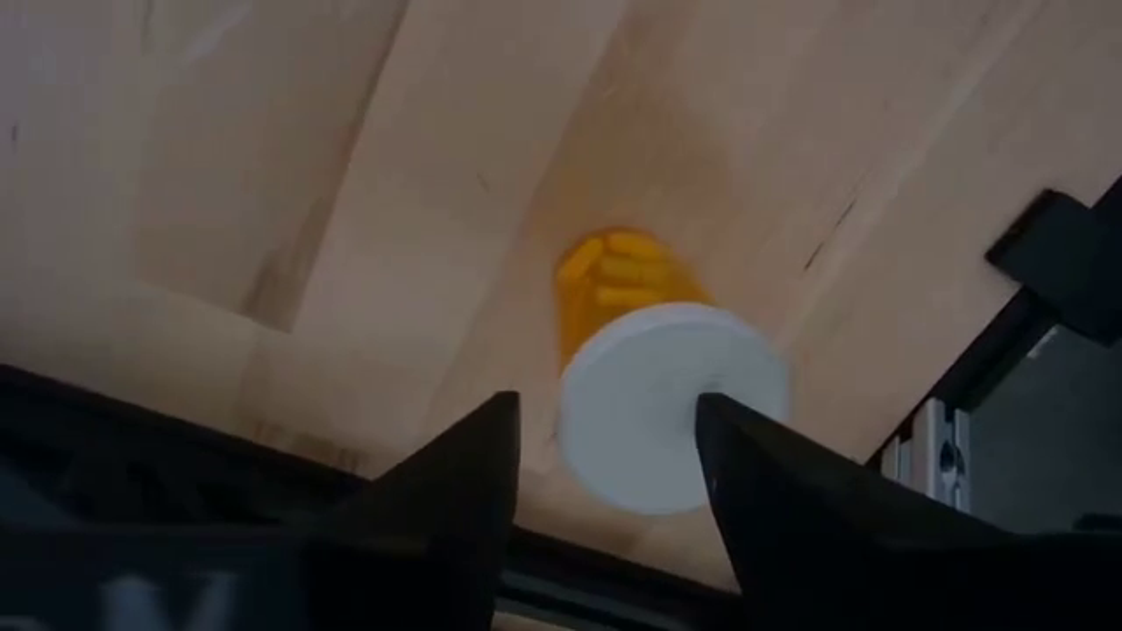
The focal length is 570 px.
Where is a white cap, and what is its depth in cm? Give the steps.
Location: (679, 351)
Edges: (584, 484), (742, 322)
Span in pixels = √((742 − 584)² + (484 − 322)²) = 226 px
Actual span ≈ 4.1 cm
Depth = focal length × actual span / span in pixels = 570 × 4.1 / 226 = 10.3 cm
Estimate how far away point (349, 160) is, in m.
0.14
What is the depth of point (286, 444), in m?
0.18
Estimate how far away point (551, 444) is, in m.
0.18
